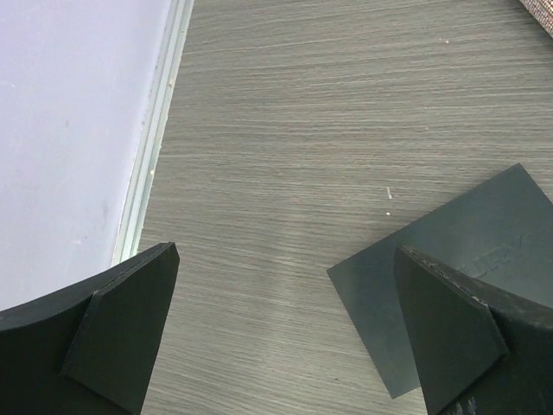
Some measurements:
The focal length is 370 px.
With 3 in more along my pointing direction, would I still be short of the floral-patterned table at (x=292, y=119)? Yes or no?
no floral-patterned table in view

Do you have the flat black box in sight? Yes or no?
yes

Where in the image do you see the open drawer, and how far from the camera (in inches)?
not in this picture

